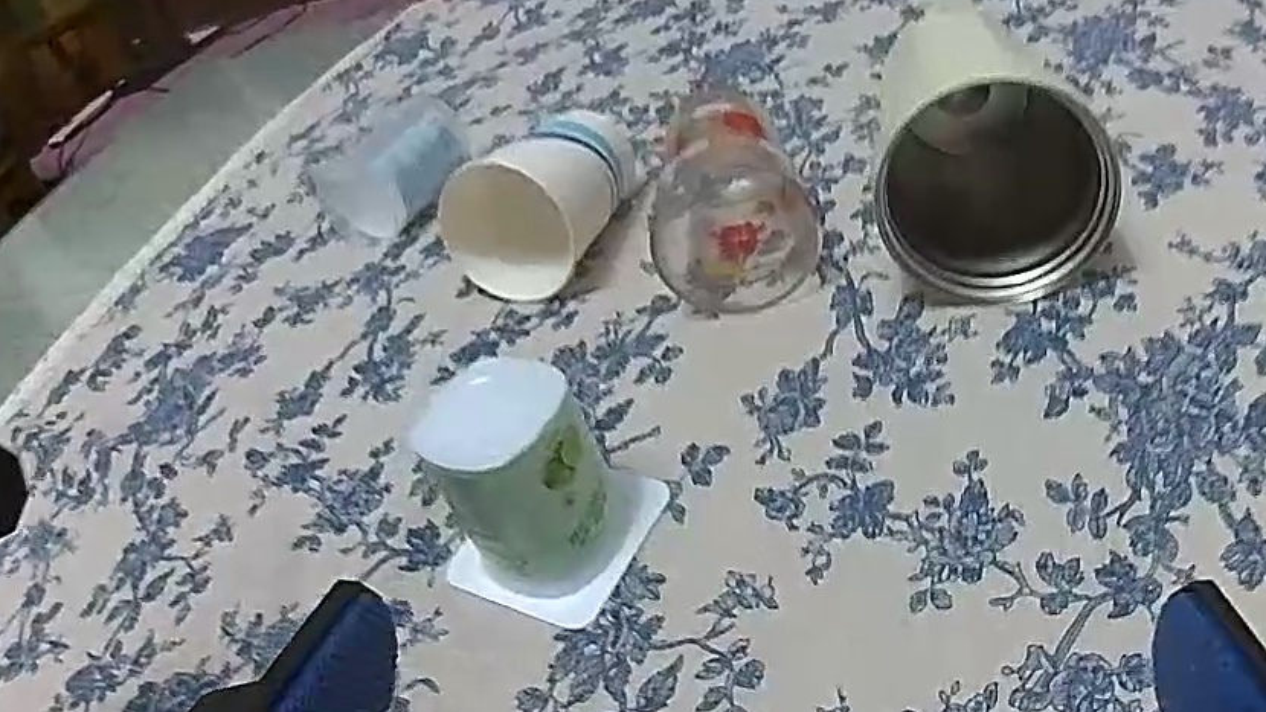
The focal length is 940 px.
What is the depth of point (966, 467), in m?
0.296
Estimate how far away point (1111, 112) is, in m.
0.452
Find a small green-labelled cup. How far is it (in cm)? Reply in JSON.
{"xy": [504, 444], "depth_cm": 25.7}
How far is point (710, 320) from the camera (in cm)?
38.1
